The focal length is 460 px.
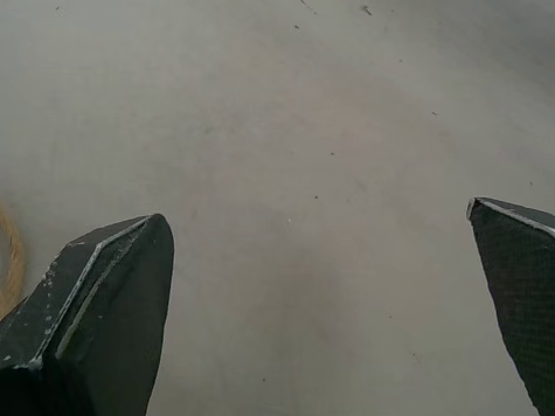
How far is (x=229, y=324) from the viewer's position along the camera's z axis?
5.04 inches

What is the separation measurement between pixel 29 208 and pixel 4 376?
0.09m

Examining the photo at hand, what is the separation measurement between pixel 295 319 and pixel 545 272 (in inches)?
2.94

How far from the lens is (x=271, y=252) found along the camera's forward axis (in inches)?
5.70

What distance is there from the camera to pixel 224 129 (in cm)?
16.9

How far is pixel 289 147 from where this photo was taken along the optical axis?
172 millimetres

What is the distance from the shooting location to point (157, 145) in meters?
0.16

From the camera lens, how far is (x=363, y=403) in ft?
0.41

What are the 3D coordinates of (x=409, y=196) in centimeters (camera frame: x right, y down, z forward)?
(4.9, -0.4, 17.4)

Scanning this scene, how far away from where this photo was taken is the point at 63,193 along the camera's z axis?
136 millimetres

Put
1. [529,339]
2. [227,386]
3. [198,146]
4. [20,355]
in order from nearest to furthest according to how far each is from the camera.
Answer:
[20,355] → [529,339] → [227,386] → [198,146]

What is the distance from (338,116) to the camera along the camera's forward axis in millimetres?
190

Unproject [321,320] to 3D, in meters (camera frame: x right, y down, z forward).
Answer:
(0.013, 0.033, 0.136)

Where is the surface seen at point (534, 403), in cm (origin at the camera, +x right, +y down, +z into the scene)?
(4.3, 3.3, 7.8)

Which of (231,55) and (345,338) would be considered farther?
(231,55)

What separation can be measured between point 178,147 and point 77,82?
1.75 inches

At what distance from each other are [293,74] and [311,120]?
2.7 centimetres

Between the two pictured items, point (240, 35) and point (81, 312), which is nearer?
point (81, 312)

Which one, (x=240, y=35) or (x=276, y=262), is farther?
(x=240, y=35)

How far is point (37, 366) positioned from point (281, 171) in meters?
0.12

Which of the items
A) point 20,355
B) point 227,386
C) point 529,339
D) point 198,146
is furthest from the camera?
point 198,146

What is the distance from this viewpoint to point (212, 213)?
14.7 centimetres

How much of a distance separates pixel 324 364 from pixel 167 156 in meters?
0.08
